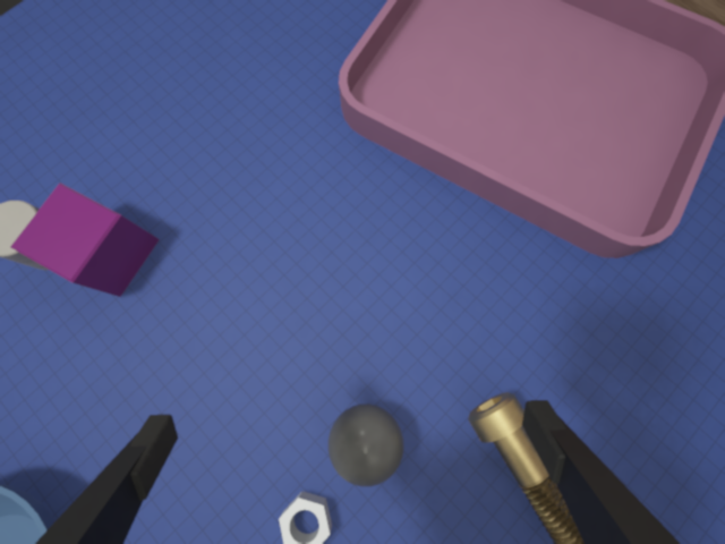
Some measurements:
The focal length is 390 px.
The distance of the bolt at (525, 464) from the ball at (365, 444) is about 9.0 cm.
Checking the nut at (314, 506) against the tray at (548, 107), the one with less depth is the nut.
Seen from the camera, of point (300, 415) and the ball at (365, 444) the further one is point (300, 415).
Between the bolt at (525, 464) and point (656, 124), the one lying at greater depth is point (656, 124).
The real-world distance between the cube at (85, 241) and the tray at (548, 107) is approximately 32.6 cm.
